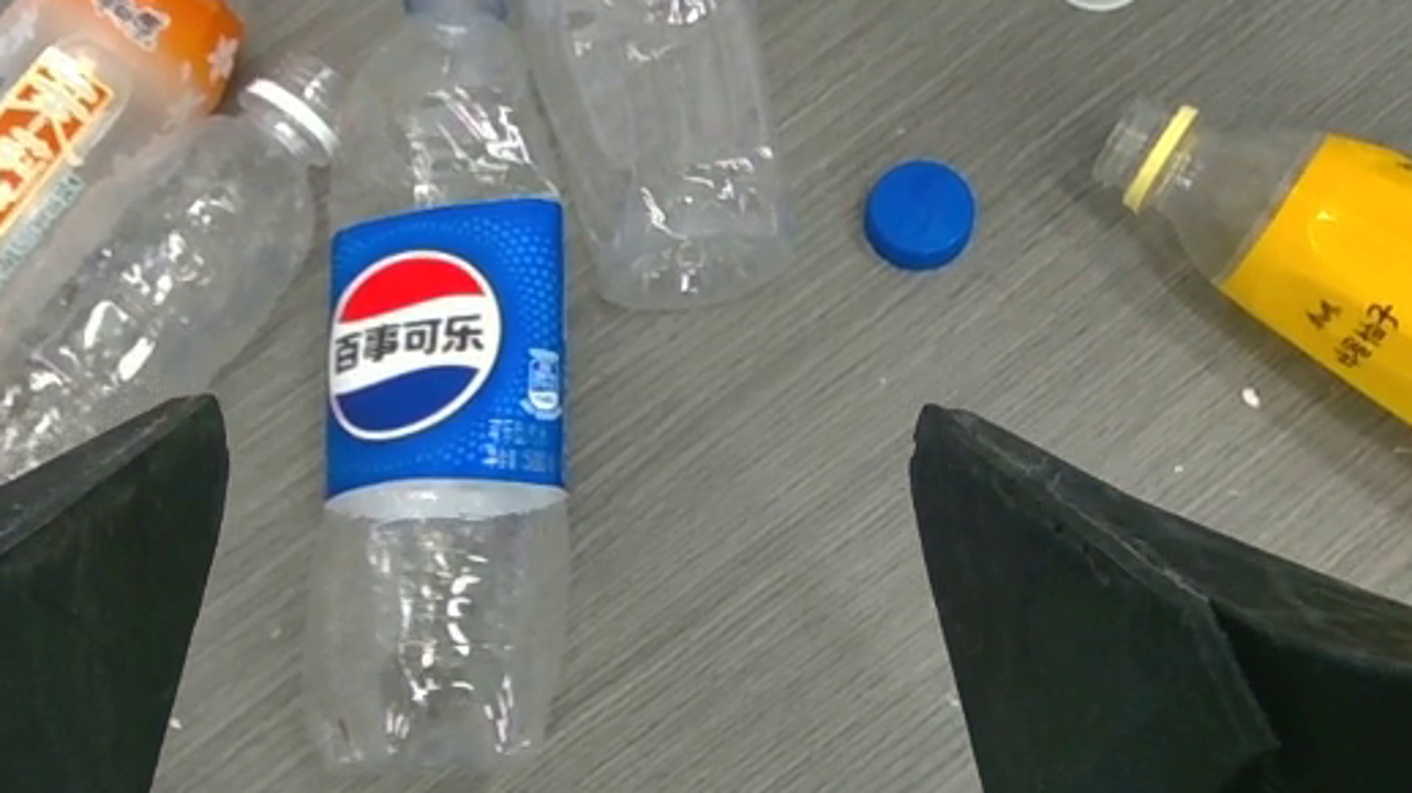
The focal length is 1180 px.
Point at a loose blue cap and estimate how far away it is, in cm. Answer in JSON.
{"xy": [922, 211], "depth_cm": 33.3}
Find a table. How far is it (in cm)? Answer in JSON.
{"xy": [742, 663], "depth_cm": 30.9}
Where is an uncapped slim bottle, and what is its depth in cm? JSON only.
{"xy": [644, 66], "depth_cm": 31.7}
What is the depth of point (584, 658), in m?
0.32
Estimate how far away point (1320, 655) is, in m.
0.07
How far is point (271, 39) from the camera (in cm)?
40.2
